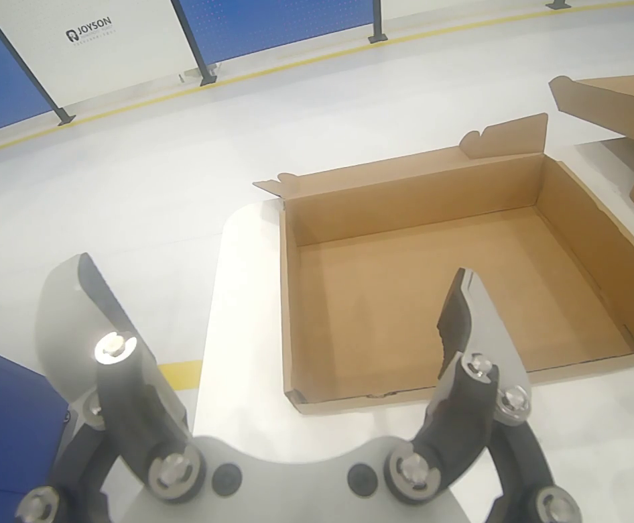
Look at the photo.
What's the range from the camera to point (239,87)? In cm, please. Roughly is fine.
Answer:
257 cm
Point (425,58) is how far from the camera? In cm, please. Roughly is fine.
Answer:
233 cm
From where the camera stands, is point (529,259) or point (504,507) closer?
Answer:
Point (504,507)
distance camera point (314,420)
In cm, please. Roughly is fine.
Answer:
29 cm
